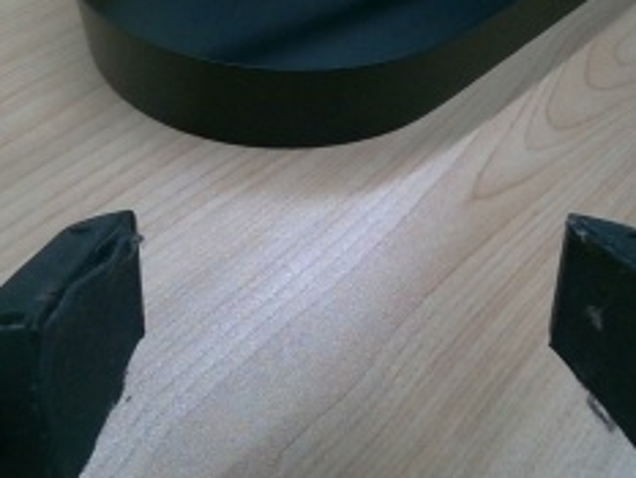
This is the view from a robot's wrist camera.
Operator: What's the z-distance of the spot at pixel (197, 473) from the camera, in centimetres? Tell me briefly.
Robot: Estimated at 12.5 cm.
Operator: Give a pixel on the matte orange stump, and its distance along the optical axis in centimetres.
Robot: I can't see the matte orange stump here.
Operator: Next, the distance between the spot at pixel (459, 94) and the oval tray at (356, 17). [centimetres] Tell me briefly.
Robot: About 5.6 cm.
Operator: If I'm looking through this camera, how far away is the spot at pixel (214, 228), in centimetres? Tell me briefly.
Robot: Maybe 16.5 cm.
